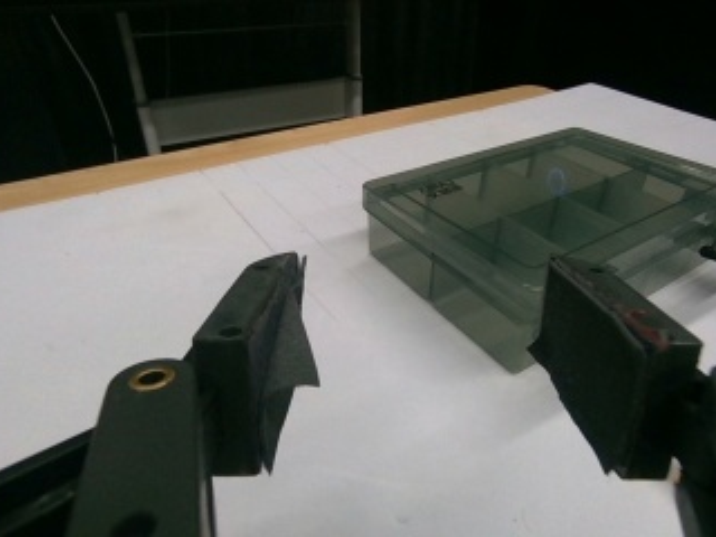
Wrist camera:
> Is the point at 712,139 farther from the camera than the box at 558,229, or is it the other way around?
The point at 712,139
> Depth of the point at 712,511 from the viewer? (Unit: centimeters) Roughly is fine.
6 cm
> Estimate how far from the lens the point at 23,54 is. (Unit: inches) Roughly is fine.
51 in
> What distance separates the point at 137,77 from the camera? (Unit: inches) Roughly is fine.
57 in
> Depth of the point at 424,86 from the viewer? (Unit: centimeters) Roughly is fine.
211 cm
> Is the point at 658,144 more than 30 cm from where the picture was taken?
Yes
